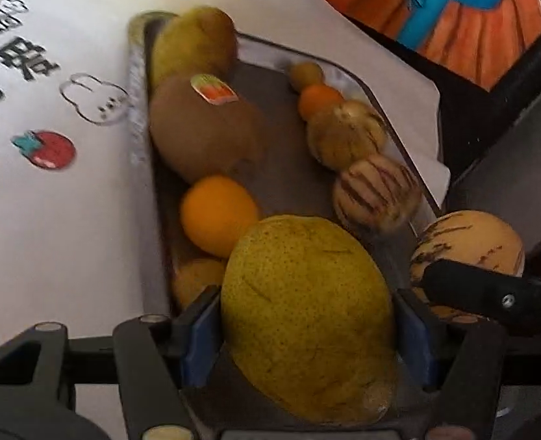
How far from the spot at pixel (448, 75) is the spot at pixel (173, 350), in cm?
111.4 cm
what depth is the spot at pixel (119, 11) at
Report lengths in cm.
31.6 cm
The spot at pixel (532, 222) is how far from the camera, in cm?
120.6 cm
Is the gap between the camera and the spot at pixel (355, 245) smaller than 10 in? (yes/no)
Yes
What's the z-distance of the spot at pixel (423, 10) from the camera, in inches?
35.5 in
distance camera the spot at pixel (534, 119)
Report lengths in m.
1.390 m
